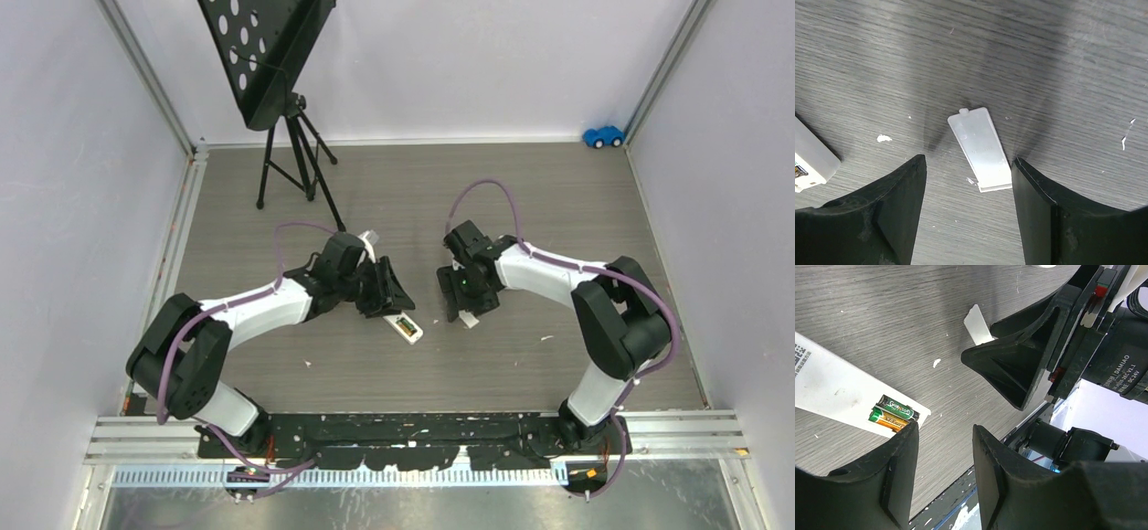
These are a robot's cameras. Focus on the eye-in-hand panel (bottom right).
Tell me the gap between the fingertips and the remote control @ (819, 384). 3.0 in
